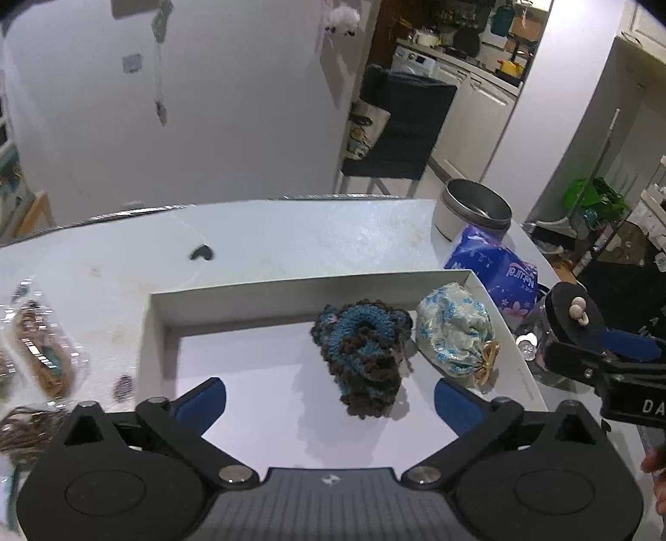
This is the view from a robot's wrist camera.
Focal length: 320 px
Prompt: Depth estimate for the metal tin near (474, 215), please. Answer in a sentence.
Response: The depth is 38.9 centimeters.

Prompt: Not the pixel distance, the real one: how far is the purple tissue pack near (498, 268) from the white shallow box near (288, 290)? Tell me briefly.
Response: approx 23.3 centimeters

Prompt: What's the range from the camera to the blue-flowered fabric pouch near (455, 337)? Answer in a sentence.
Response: It's 27.3 centimeters away.

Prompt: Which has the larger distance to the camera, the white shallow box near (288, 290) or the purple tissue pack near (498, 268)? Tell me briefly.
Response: Probably the purple tissue pack.

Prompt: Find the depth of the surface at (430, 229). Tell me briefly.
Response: Close to 44.8 centimeters.

